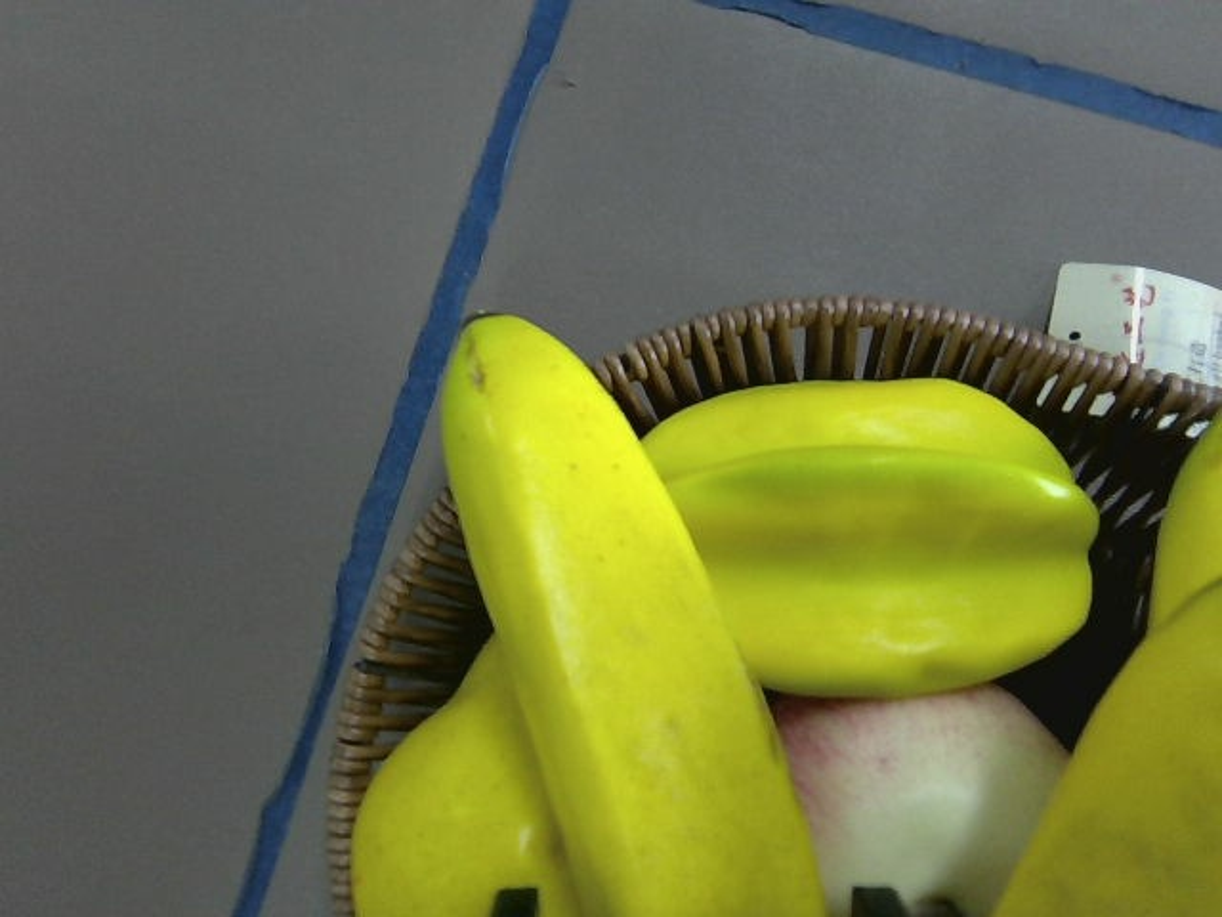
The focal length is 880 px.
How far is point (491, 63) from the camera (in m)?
0.253
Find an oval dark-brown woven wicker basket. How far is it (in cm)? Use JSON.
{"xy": [802, 335], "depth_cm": 20.6}
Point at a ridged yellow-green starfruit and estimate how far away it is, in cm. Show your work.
Position in the image: (879, 535)
Endpoints: (869, 383), (876, 697)
Size in pixels = √((876 − 869)² + (697 − 383)²) = 314 px
Actual size ≈ 6.5 cm
Distance = focal length × actual size / size in pixels = 880 × 6.5 / 314 = 18.2 cm
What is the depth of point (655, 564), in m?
0.145
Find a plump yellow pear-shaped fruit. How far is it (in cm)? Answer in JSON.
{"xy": [430, 841], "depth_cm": 16.0}
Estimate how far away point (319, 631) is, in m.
0.247
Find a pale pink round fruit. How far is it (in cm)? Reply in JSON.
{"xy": [917, 784], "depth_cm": 16.0}
